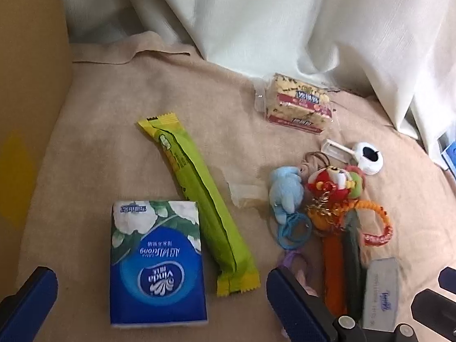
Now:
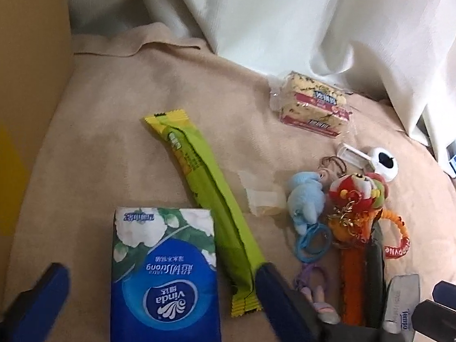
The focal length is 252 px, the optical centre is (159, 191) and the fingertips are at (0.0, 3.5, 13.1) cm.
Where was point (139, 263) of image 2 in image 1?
[133, 248]
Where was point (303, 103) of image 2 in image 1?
[285, 103]
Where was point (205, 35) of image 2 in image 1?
[194, 42]
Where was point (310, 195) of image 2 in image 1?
[289, 187]
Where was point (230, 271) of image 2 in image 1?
[214, 255]
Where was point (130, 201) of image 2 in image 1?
[127, 196]
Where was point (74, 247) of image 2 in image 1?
[78, 237]
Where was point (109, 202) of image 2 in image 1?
[108, 197]
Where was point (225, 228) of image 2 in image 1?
[209, 217]
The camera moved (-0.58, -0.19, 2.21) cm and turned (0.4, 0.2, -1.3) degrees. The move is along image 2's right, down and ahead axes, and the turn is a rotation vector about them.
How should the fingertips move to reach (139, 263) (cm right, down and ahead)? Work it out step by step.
Same point in image 1: (133, 248)
Lens distortion: small
Corrected for the turn = (133, 248) rotated by (-0.4, -0.2, 1.3) degrees = (131, 249)
Shift in y = 249 − 263 = -14 px
Pixels from centre = 249 − 191 = 58 px
Depth = (focal length × move down − pixels from centre × move ahead) / shift = (252 × (-0.19) − 58 × 2.21) / (-14) = (-47.88 − 128.18) / (-14) = -176.06 / (-14) = 12.6 cm
Right of the camera = (x − centre x) × depth / focal length = (139 − 159) × 12.6 / 252 = -1.0 cm
Down from the camera = (y − centre y) × depth / focal length = (263 − 191) × 12.6 / 252 = 3.6 cm
Offset = (right, down, depth) − fingertips = (-1.0, 3.6, 12.6) − (0.0, 3.5, 13.1) = (-1.0, 0.1, -0.5) cm
Is that point where the fingertips would close? yes
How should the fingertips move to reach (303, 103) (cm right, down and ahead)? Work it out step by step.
Same point in image 1: (285, 103)
Lens distortion: too large to triangulate
Depth by eye ≈ 18.6 cm
Right of the camera ≈ 12.7 cm
Down from the camera ≈ -7.7 cm
Offset = (right, down, depth) − fingertips = (12.7, -7.7, 18.6) − (0.0, 3.5, 13.1) = (12.7, -11.2, 5.5) cm
Is that point where the fingertips would close? no
